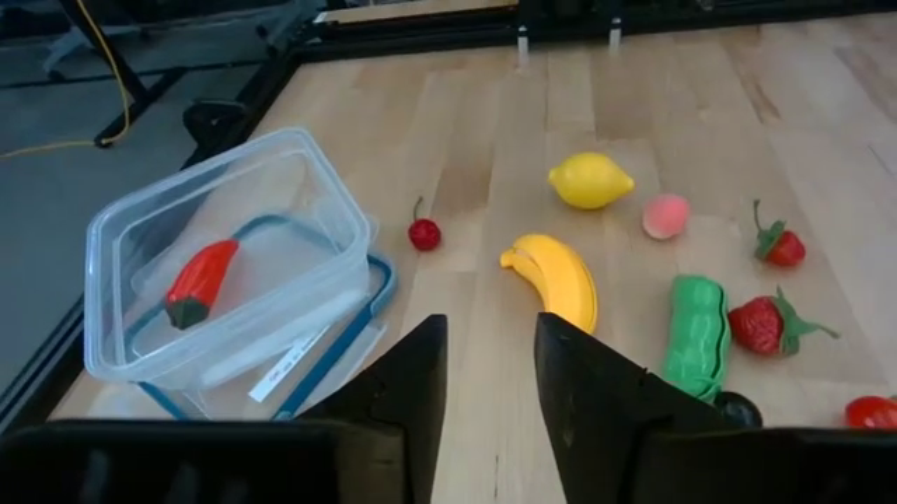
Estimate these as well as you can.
The estimate for the length of the banana is 7.8cm.
From the image, the width of the lemon is estimated at 4.5cm.
The estimated width of the banana is 3.6cm.
Comparing how far the green pea pod and the lemon are from the camera, the farther is the lemon.
To grasp the red pepper near column 194, row 289, the gripper must open about 2.8cm.
The banana has a depth from the camera of 30.2cm.
